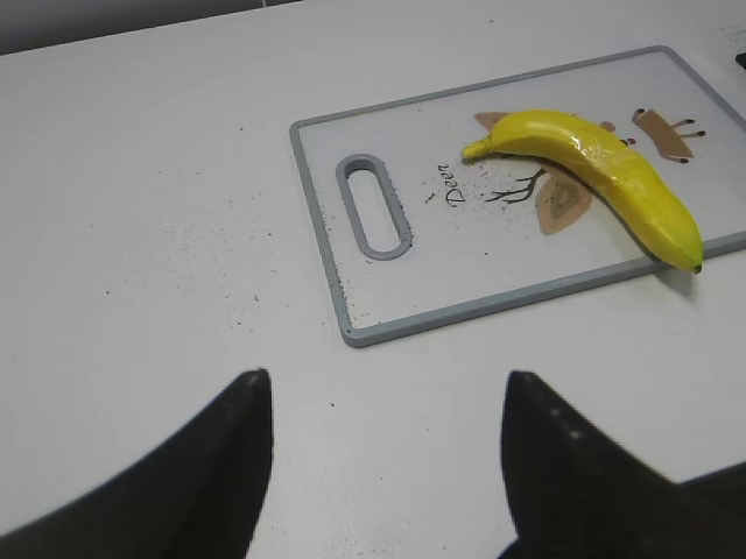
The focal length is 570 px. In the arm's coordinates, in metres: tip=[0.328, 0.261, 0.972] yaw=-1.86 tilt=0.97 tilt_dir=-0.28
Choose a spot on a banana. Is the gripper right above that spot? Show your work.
Banana: pixel (563, 139)
Where the gripper would land: below the image
Offset right in the image ~ 0.134 m
Offset up in the image ~ 0.279 m
Image right, in the arm's axes = (cos(yaw), sin(yaw)) = (cos(-1.86), sin(-1.86)) = (-0.285, -0.958)
Image up, in the arm's axes = (-sin(yaw), cos(yaw)) = (0.958, -0.285)
Move = offset right * image right + offset up * image up = 0.134 * (-0.285, -0.958) + 0.279 * (0.958, -0.285) = (0.229, -0.208) m
Target = tip + move = (0.328, 0.261) + (0.229, -0.208) = (0.557, 0.053) m
Distance to move = sqrt(0.229**2 + (-0.208)**2) = 0.309 m
Lined up (within 0.02 m)? 0.309 >= 0.02, so no
